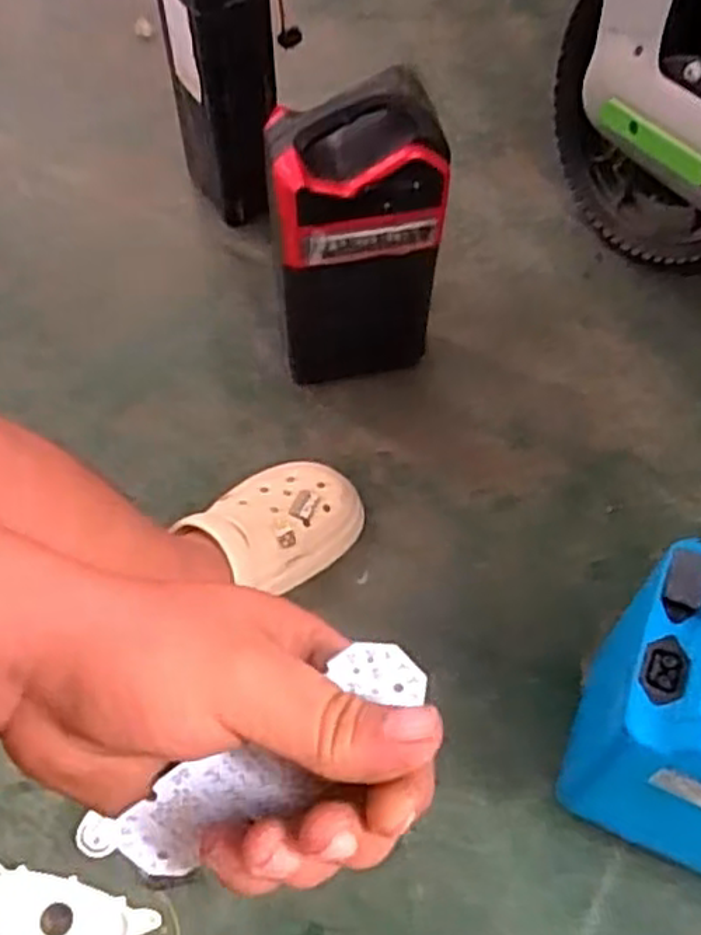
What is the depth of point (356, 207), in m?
0.81
